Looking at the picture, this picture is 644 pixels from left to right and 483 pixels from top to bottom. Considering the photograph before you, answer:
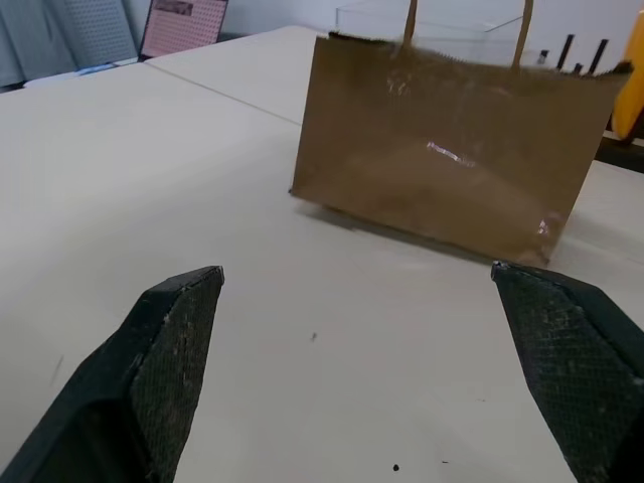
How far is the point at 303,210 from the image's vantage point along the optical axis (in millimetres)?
342

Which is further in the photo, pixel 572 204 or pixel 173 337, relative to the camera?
pixel 572 204

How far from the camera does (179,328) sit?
74 mm

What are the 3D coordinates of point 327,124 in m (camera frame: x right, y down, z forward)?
(0.009, -0.089, 0.302)

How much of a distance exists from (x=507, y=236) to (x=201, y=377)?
0.239 m

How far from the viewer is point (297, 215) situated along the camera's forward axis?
33.6 cm

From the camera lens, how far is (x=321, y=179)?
12.57 inches

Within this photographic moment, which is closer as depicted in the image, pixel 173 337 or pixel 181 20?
pixel 173 337

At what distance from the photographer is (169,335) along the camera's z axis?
0.069 m

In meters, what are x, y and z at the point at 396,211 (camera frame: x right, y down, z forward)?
(0.063, -0.022, 0.307)

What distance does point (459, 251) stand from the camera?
300 millimetres

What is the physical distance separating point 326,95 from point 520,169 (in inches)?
5.70

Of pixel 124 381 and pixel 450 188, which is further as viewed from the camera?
pixel 450 188

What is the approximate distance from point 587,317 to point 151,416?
0.075 m

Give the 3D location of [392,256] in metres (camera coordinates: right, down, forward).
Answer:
(0.057, 0.012, 0.296)

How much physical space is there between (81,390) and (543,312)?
0.275 feet

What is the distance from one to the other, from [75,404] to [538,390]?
0.085m

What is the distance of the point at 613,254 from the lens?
0.303 meters

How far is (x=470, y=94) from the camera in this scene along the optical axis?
0.260 m

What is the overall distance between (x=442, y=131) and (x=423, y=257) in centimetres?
9.1

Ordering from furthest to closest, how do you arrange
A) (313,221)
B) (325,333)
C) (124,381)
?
(313,221), (325,333), (124,381)

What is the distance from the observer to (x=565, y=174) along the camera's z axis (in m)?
0.247

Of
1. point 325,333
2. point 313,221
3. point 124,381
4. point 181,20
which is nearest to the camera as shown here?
point 124,381
